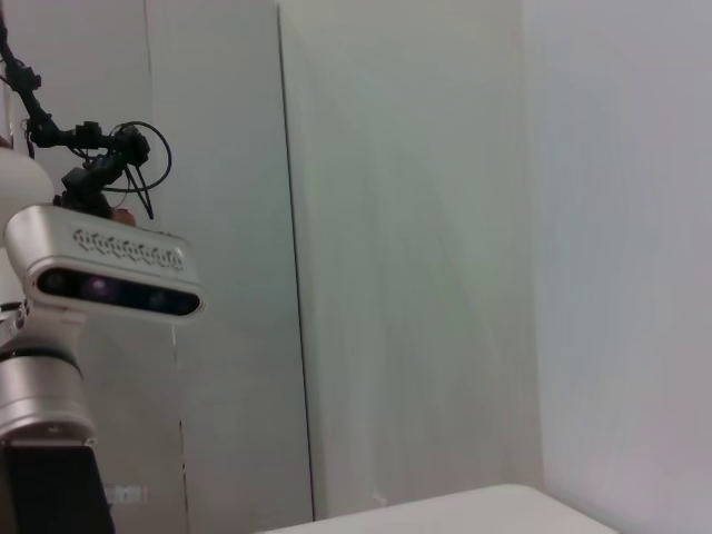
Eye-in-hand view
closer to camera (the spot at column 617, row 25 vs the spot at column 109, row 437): The spot at column 617, row 25
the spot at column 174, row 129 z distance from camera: 180 cm
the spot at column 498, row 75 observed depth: 105 cm
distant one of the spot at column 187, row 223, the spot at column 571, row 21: The spot at column 187, row 223
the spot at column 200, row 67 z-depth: 181 cm
